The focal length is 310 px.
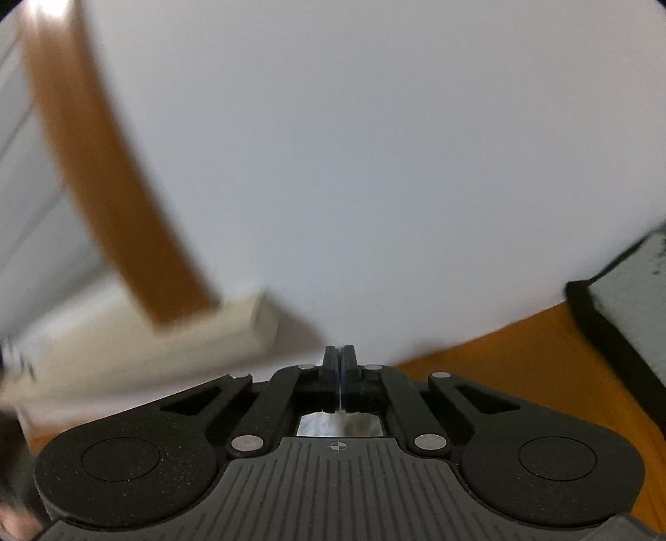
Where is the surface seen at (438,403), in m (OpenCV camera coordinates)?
(0.026, 0.033, 0.076)

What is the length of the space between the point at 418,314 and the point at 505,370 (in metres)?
0.077

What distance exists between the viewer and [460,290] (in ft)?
0.656

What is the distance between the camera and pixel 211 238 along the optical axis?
0.175 meters

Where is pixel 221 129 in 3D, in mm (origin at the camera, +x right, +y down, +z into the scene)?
(-64, -79, 142)

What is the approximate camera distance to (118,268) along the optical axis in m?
0.174

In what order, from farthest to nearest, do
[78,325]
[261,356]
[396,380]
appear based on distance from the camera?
1. [78,325]
2. [261,356]
3. [396,380]

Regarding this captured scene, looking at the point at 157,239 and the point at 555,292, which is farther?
the point at 555,292

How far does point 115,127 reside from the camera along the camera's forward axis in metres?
0.129

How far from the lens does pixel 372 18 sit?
0.113 metres

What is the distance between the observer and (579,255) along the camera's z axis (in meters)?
0.183

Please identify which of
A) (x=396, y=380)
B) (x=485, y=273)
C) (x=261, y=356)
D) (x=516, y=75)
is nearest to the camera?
(x=396, y=380)

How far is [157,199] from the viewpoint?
157mm

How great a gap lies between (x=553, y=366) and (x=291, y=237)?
0.651 feet

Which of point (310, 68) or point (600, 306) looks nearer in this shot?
point (310, 68)

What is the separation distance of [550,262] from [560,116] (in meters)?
0.103

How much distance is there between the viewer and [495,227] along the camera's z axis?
175 mm

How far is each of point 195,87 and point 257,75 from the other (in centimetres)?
3.5

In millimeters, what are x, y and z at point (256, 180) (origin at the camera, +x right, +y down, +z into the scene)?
(-46, -53, 159)

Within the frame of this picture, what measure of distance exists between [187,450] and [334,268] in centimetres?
14.9

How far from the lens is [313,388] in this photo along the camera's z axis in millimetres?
95

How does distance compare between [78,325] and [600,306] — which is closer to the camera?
[600,306]

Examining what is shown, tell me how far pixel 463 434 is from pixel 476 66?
16.6 cm
